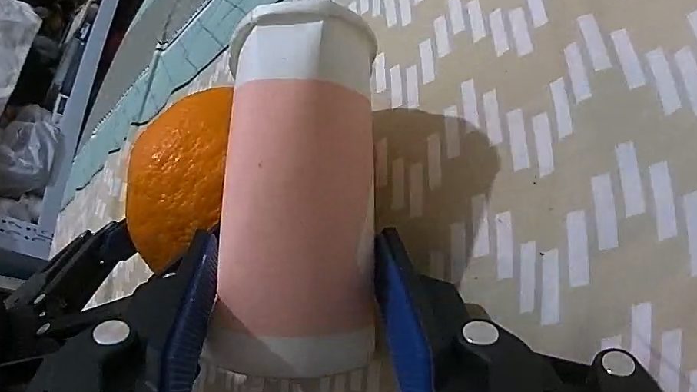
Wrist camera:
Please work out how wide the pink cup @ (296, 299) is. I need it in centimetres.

around 3.6 cm

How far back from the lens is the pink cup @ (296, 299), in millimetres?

around 98 mm

